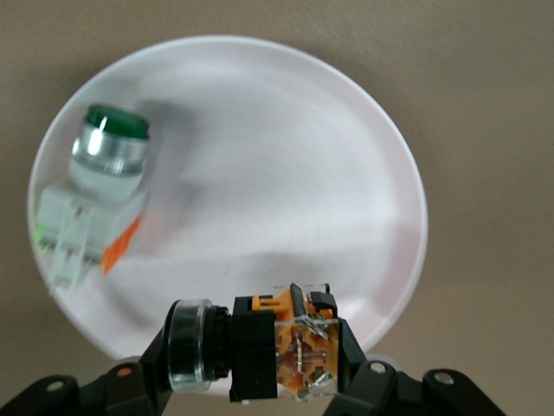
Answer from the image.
The distance between the lens and the point at (132, 116) is 0.135 m.
In camera coordinates, the pink plate at pixel (286, 155) has a depth of 0.157 m.
From where the picture was taken, the orange switch at pixel (280, 344) is about 0.121 m away.
The real-world distance between the orange switch at pixel (280, 344) and the pink plate at pixel (286, 155) is approximately 0.082 m.
The camera's distance to the point at (180, 259) is greater than its distance to the point at (474, 22) by 0.037 m.
Of the point at (365, 393) and the point at (237, 319), the one farther from the camera is the point at (237, 319).
